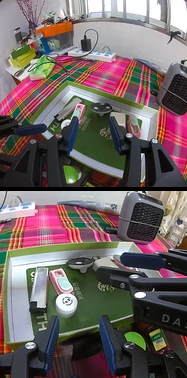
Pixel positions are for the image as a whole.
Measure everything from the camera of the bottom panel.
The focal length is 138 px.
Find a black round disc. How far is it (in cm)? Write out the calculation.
Position in the image: (80, 263)
Edge pixels: (67, 265), (92, 265)
Apparent size = 92 - 67 = 25 px
Real size ~ 4.0 cm
Depth = focal length * real size / apparent size = 138 * 4.0 / 25 = 22.1 cm
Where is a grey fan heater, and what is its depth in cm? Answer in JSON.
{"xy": [142, 218], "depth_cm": 27.1}
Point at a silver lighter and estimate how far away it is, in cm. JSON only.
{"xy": [39, 289], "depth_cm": 18.4}
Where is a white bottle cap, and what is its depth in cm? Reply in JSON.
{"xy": [66, 305], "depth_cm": 16.6}
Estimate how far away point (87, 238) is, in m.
0.31
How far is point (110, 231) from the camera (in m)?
0.35
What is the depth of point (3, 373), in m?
0.06
